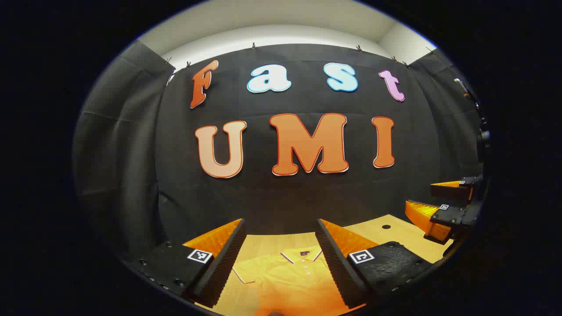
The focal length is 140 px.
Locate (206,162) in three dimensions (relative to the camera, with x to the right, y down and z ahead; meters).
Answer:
(-0.398, 0.009, 0.677)

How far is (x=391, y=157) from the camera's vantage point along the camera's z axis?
64.9cm

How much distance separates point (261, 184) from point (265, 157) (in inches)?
5.95

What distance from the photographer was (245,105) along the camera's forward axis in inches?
26.62

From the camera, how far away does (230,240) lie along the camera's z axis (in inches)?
3.78

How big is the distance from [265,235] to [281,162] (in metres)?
0.476

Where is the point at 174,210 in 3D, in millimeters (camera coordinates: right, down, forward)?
(-643, 339, 622)

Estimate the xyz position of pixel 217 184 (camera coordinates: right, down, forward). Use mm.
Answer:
(-334, 137, 678)

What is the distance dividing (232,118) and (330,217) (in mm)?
795

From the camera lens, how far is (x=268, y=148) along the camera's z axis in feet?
2.219

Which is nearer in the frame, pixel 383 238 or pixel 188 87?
pixel 383 238

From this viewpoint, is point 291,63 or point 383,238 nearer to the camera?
point 383,238

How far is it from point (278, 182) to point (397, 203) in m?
0.824

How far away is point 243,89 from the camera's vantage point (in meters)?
0.678

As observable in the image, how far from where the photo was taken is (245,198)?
2.232 ft

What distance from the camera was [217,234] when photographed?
0.103 m

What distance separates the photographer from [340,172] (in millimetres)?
664

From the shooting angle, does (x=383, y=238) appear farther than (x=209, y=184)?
No

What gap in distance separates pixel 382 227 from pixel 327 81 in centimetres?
96.4

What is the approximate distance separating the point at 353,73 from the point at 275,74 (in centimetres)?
51.2

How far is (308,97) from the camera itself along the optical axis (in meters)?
0.667
